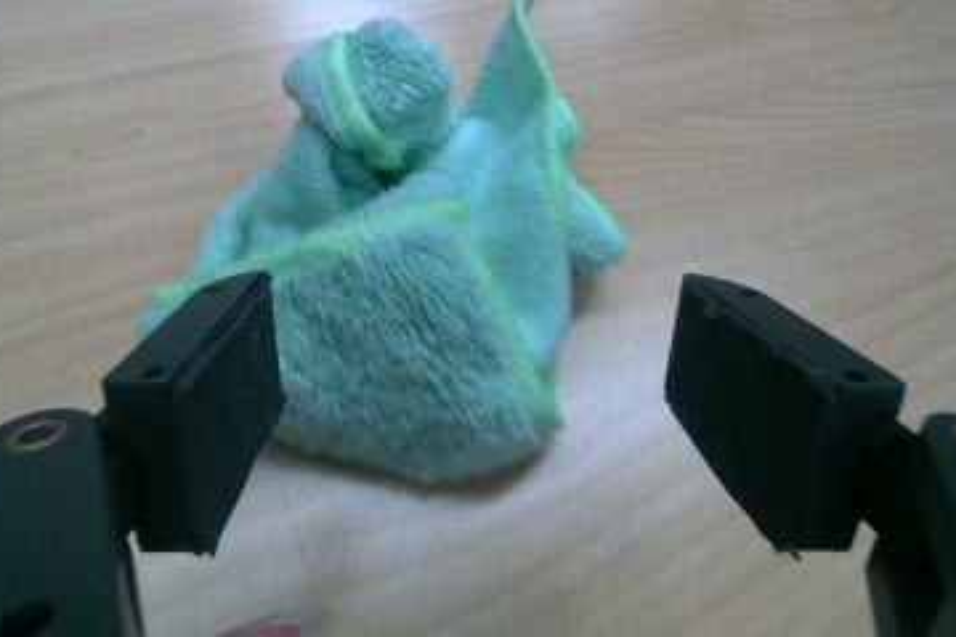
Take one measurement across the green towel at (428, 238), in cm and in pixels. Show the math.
True size ≈ 13.1 cm
Endpoints: (304, 450), (538, 51)
Apparent size = sqrt((538 - 304)^2 + (450 - 51)^2) = 463 px
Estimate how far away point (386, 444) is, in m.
0.143
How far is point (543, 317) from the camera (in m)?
0.157
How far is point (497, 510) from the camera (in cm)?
15.6
